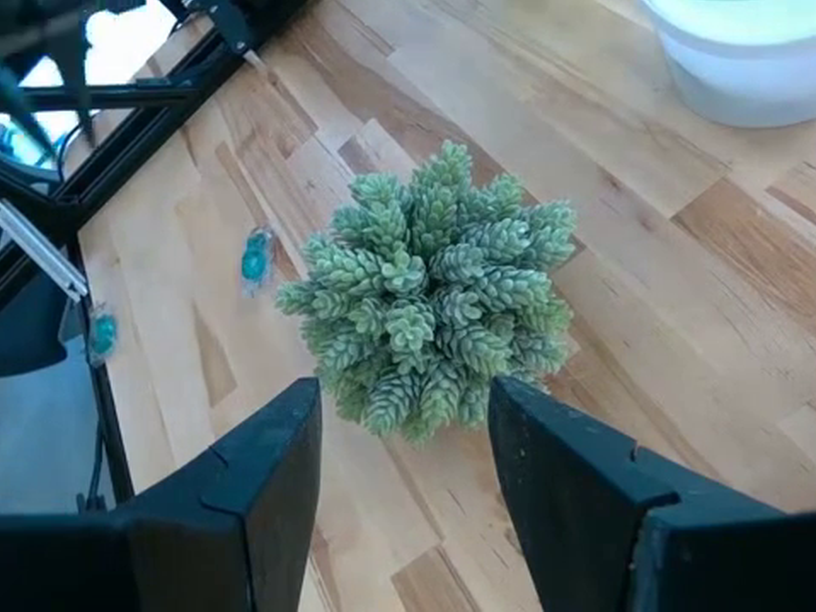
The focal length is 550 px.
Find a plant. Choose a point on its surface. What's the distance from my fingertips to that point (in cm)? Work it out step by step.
Where the fingertips would meet: pixel (413, 399), depth ~ 10.9 cm
Plant: pixel (436, 314), depth ~ 25.1 cm
Ahead = object depth - fingertip depth = 25.1 - 10.9 = 14.2 cm
Right of the fingertips ~ 2.4 cm
Down from the fingertips ~ -1.5 cm
Total distance = sqrt(ahead**2 + right**2 + down**2) = sqrt(14.2**2 + 2.4**2 + (-1.5)**2) = 14.5 cm
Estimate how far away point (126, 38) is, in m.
0.825
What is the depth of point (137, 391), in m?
0.521
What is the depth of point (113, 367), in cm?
55.4
